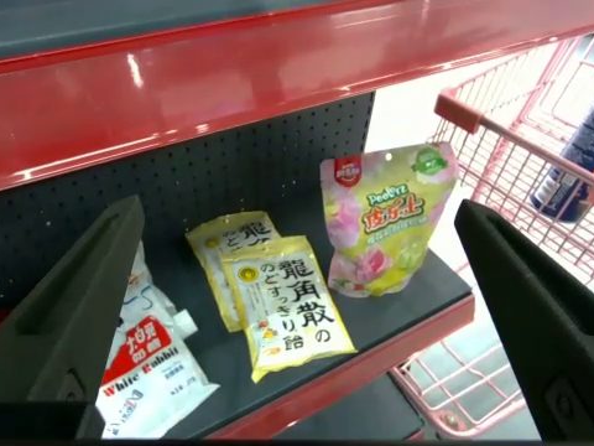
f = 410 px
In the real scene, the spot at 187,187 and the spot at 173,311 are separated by 18 cm, point to point.
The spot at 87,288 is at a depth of 9 cm.
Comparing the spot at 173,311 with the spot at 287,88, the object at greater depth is the spot at 173,311.
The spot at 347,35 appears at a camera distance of 18 cm.
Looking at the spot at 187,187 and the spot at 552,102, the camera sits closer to the spot at 187,187.
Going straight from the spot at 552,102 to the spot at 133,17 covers 88 cm.
